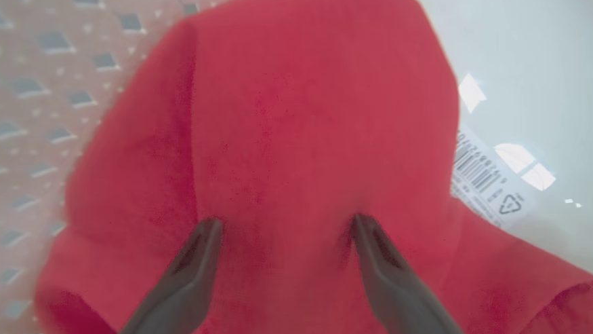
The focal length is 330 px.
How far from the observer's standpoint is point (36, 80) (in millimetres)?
94

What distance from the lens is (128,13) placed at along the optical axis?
0.341 ft

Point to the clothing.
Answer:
[308, 91]

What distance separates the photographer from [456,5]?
0.154 meters

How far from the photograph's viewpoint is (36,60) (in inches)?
3.57

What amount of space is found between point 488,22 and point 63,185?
192 mm

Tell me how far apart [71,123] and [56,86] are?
0.017 m

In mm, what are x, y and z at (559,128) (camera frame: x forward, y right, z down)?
(151, 121, -18)

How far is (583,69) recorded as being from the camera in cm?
14.0

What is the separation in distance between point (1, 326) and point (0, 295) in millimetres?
12

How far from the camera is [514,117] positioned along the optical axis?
156 millimetres

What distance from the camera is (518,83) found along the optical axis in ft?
0.506

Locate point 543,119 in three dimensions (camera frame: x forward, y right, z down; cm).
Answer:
(15.3, 11.5, -2.2)

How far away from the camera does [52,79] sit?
9.8cm
